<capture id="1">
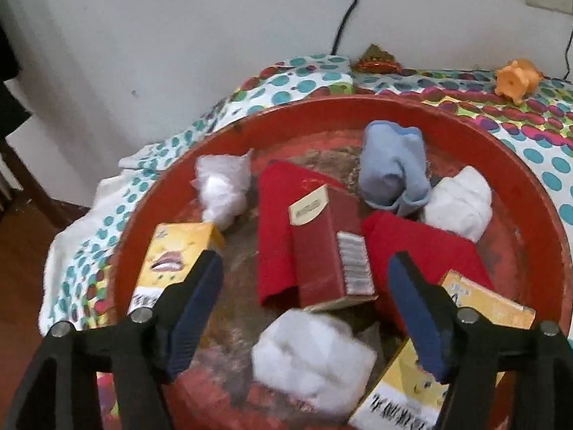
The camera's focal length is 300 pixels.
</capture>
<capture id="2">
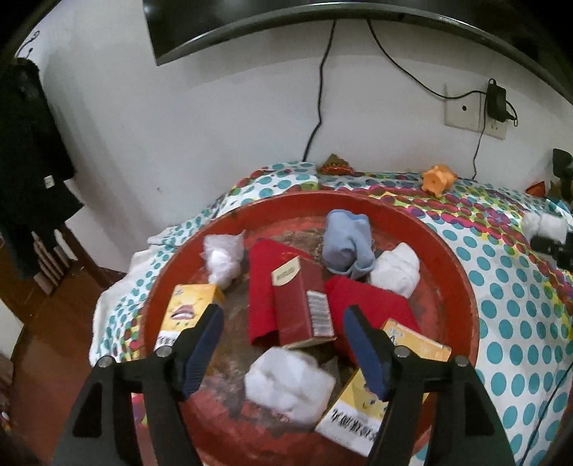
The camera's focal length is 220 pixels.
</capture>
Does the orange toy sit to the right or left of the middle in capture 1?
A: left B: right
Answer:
B
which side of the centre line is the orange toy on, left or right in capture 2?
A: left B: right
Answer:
B
